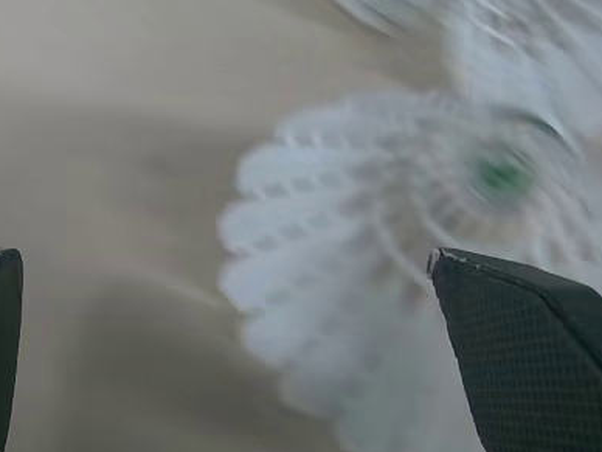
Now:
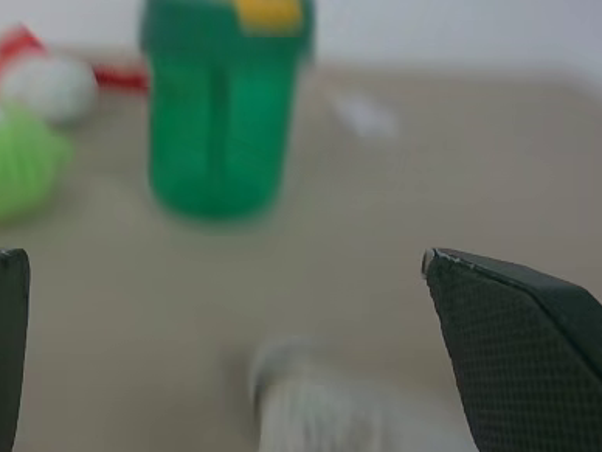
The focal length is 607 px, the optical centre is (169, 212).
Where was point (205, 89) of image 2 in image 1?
out of view
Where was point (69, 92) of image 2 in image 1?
out of view
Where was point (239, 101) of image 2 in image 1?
out of view
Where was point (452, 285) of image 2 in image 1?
on the gripper
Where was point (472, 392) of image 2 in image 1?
on the gripper
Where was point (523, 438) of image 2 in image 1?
on the gripper
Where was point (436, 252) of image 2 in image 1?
on the gripper
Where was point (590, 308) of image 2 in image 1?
on the gripper
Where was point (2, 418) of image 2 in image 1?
on the gripper
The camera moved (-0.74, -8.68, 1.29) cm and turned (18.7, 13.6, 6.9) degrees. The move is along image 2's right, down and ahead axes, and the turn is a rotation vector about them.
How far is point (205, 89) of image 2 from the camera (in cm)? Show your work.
Same point in image 1: out of view, so can't triangulate
Depth ≈ 28.0 cm
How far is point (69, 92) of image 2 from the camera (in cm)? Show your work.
Same point in image 1: out of view, so can't triangulate
Depth ≈ 38.9 cm
